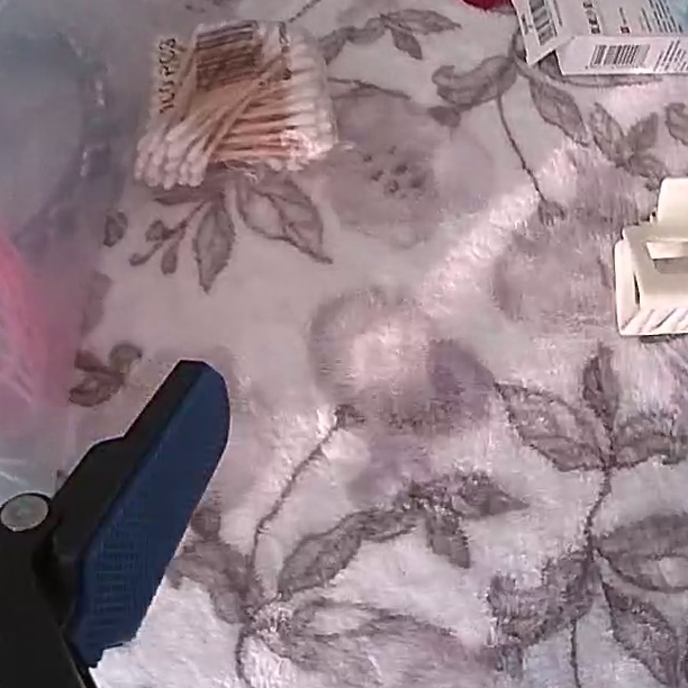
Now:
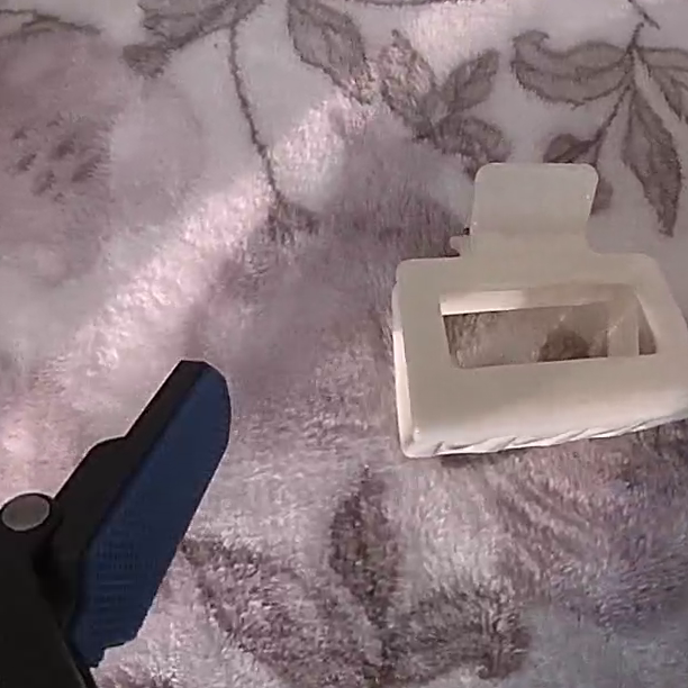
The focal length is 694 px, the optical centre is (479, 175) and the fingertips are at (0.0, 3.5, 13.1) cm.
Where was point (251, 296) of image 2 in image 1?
[531, 252]
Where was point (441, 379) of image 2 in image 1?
[649, 285]
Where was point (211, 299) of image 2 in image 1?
[509, 253]
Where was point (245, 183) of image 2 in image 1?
[522, 190]
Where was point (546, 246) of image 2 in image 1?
out of view
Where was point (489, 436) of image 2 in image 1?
[672, 314]
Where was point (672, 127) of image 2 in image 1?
out of view
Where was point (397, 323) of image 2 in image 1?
[617, 263]
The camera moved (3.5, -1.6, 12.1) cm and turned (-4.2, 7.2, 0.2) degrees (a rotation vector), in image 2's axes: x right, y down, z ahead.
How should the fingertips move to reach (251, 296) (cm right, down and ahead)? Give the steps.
Same point in image 1: (531, 252)
Lens distortion: small
With the camera's turn undone = (531, 252) rotated by (4.2, -7.2, -0.2) degrees = (444, 201)
Parallax in x = 444 - 251 = 193 px
Pixels from centre = 444 - 479 = -35 px
Depth = (focal length * move right - pixels from centre * move ahead) / parallax = (694 * 3.5 - (-35) * 12.1) / 193 = (2429 - (-423.5)) / 193 = 2852.5 / 193 = 14.8 cm
Right of the camera ≈ -5.1 cm
Down from the camera ≈ 2.7 cm
From the fingertips = (right, down, depth) - fingertips = (-5.1, 2.7, 14.8) - (0.0, 3.5, 13.1) = (-5.1, -0.8, 1.7) cm
If I closed now, would that point be between the fingertips? no
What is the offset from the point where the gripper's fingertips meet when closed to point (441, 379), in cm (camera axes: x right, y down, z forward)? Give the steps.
Same point in image 1: (649, 285)
Lens distortion: small
With the camera's turn undone = (649, 285) rotated by (4.2, -7.2, -0.2) degrees = (558, 231)
Parallax in y = 231 - 379 = -148 px
Pixels from centre = 231 - 175 = 56 px
Depth = (focal length * move down - pixels from centre * move ahead) / parallax = (694 * (-1.6) - 56 * 12.1) / (-148) = (-1110.4 - 677.6) / (-148) = -1788 / (-148) = 12.1 cm
Right of the camera = (x - centre x) * depth / focal length = (441 - 479) * 12.1 / 694 = -0.7 cm
Down from the camera = (y - centre y) * depth / focal length = (379 - 175) * 12.1 / 694 = 3.6 cm
From the fingertips = (right, down, depth) - fingertips = (-0.7, 3.6, 12.1) - (0.0, 3.5, 13.1) = (-0.7, 0.1, -1.0) cm
If I closed now, would that point be between the fingertips? yes
